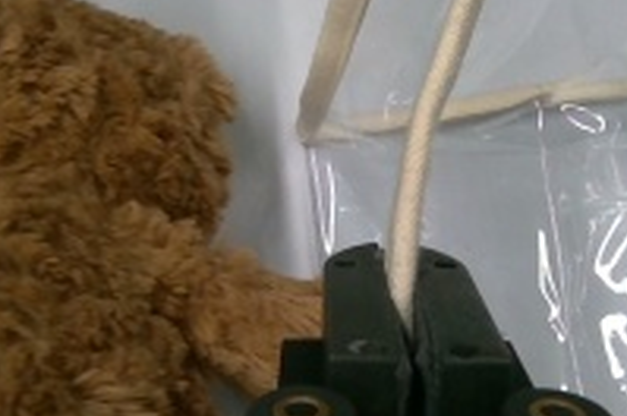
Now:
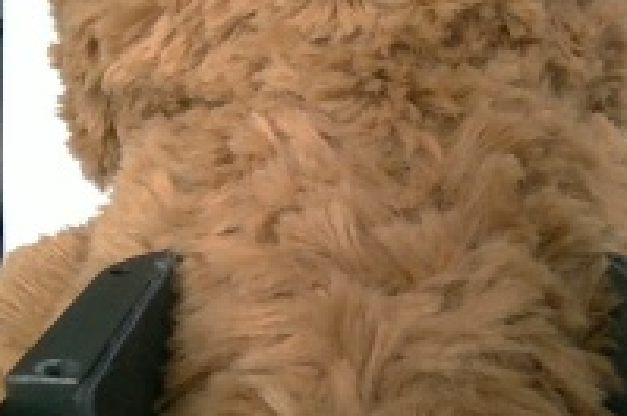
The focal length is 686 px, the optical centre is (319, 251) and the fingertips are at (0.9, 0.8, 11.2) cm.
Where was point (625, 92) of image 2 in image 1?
[173, 190]
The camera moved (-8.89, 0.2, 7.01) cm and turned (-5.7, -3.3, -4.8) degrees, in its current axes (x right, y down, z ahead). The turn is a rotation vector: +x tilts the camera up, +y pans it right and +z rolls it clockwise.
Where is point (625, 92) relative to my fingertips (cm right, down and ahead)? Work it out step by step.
In image 1: (173, 190)
Lens distortion: small
Without the rotation = (173, 190) rotated by (5.7, 3.3, 4.8) degrees = (220, 111)
Shift in x = 220 - 625 = -405 px
Pixels from centre = 220 - 319 = -99 px
Depth = (focal length * move right - pixels from centre * move ahead) / shift = (686 * (-8.89) - (-99) * 7.01) / (-405) = (-6098.54 - (-693.99)) / (-405) = -5404.55 / (-405) = 13.3 cm
Right of the camera = (x - centre x) * depth / focal length = (625 - 319) * 13.3 / 686 = 5.9 cm
Down from the camera = (y - centre y) * depth / focal length = (92 - 251) * 13.3 / 686 = -3.1 cm
From the fingertips = (right, down, depth) - fingertips = (5.9, -3.1, 13.3) - (0.9, 0.8, 11.2) = (5.0, -3.9, 2.1) cm
Between the fingers? no
